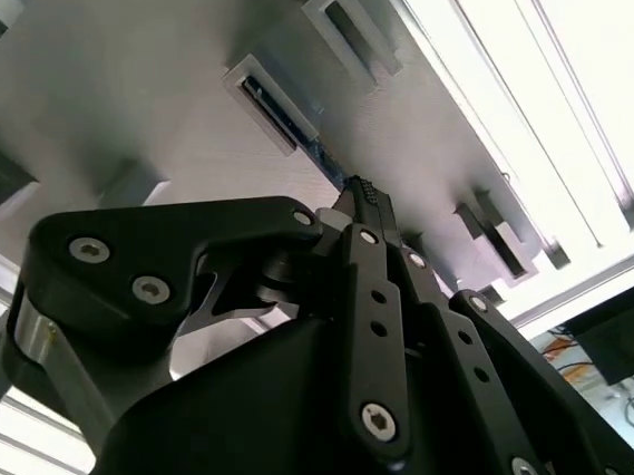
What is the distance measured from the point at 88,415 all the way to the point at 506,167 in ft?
0.596

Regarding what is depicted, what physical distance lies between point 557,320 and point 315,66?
7.61 inches

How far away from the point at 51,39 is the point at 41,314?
0.131m

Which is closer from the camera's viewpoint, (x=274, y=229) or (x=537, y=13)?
(x=274, y=229)

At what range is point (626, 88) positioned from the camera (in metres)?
0.174

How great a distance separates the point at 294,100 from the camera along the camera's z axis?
15.3 cm

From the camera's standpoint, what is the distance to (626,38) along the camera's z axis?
163mm

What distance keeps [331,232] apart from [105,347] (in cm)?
7.0

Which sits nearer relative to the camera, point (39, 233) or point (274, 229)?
point (39, 233)

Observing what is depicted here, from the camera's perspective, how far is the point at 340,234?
12.9 cm

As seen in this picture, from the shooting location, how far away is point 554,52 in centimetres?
16.7

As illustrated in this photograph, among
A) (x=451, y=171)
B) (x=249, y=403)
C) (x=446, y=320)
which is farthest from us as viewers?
(x=451, y=171)

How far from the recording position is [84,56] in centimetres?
16.5

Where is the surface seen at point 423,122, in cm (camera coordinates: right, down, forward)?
(4.3, -4.7, 17.7)

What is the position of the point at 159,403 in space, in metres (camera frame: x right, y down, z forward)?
(-0.022, 0.023, 0.062)

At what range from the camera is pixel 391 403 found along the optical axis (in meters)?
0.070

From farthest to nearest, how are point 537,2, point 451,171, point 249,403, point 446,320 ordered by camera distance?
1. point 451,171
2. point 537,2
3. point 446,320
4. point 249,403

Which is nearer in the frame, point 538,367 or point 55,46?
point 538,367

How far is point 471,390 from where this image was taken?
0.079 metres

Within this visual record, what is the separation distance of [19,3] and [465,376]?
0.630 ft

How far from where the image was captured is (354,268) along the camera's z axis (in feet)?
0.333

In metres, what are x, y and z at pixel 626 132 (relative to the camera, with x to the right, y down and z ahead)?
(0.134, -0.045, 0.184)

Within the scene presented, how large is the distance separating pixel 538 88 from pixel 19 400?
0.341 m
